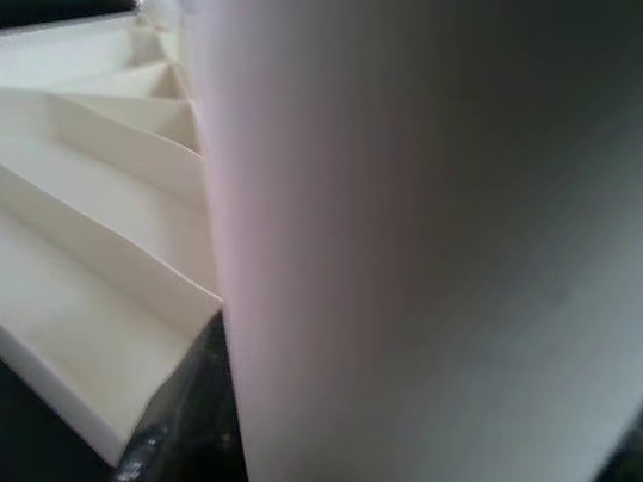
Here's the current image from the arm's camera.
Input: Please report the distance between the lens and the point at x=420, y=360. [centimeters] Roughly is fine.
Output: It's about 5 centimeters away.
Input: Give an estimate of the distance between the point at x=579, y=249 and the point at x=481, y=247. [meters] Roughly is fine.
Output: ~0.01 meters
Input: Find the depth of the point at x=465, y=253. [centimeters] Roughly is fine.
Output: It's about 5 centimeters away.
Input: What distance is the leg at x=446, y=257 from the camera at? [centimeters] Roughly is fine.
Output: The camera is 5 centimeters from the leg at x=446, y=257.
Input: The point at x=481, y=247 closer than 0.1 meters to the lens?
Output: Yes
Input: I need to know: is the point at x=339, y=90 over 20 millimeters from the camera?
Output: Yes
